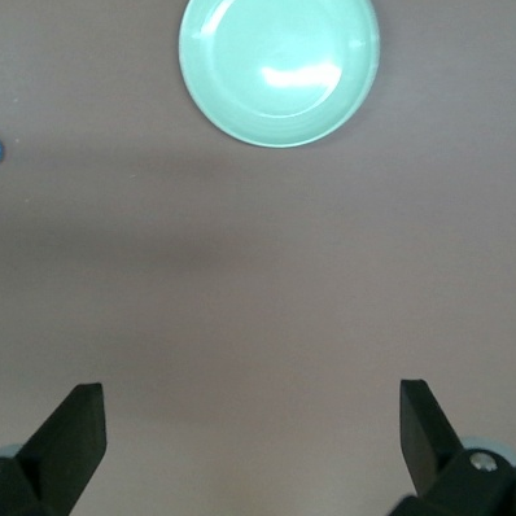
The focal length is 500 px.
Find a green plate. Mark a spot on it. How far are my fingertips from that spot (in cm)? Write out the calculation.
Where the fingertips would meet: pixel (252, 389), depth ≈ 16.4 cm
Green plate: pixel (280, 44), depth ≈ 51.9 cm
Ahead = object depth - fingertip depth = 51.9 - 16.4 = 35.5 cm
Right of the fingertips ≈ 0.5 cm
Down from the fingertips ≈ -22.8 cm
Straight-line distance = sqrt(ahead^2 + right^2 + down^2) = sqrt(35.5^2 + 0.5^2 + (-22.8)^2) = 42.2 cm
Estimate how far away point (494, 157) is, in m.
0.543
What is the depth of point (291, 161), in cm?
54.5
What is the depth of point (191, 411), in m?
0.600
